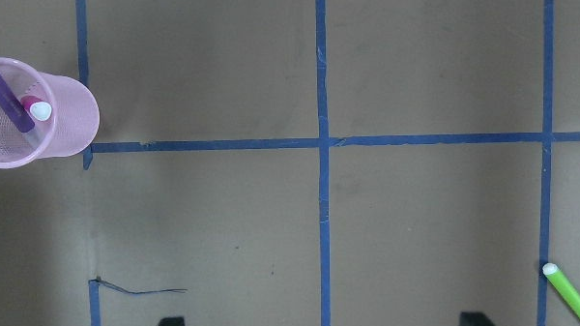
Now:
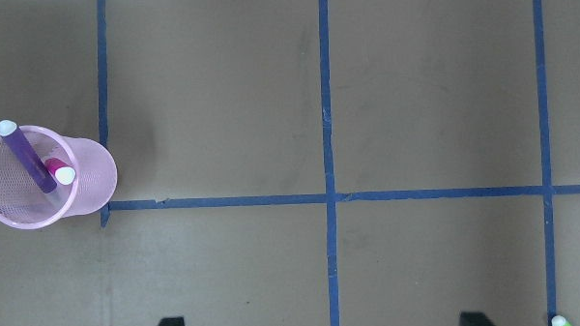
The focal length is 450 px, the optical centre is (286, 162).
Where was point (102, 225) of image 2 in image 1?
[85, 168]
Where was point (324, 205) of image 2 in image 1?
[317, 150]
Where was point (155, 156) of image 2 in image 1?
[139, 96]
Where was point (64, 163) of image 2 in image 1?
[41, 100]
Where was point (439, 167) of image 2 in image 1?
[437, 112]
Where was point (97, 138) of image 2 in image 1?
[77, 76]
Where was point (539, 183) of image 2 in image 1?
[539, 129]
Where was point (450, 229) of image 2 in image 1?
[446, 176]
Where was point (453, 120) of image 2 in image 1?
[454, 62]
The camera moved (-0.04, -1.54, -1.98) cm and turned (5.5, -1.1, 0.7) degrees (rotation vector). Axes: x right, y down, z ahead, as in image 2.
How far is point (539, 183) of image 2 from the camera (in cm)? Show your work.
In image 1: (539, 129)
Lens distortion: small
With the camera's turn undone = (539, 129) rotated by (-5.5, 1.1, -0.7) degrees = (550, 169)
Shift in y = 169 - 183 = -14 px
Pixels from centre = 169 - 162 = 7 px
Depth = (focal length × move down - pixels from centre × move ahead) / shift = (450 × (-1.54) - 7 × (-1.98)) / (-14) = (-693 - (-13.86)) / (-14) = -679.14 / (-14) = 48.5 cm
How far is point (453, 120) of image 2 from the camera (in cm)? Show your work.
In image 1: (454, 62)
Lens distortion: small
With the camera's turn undone = (454, 62) rotated by (-5.5, 1.1, -0.7) degrees = (460, 104)
Shift in y = 104 - 120 = -16 px
Pixels from centre = 104 - 162 = -58 px
Depth = (focal length × move down - pixels from centre × move ahead) / shift = (450 × (-1.54) - (-58) × (-1.98)) / (-16) = (-693 - 114.84) / (-16) = -807.84 / (-16) = 50.5 cm
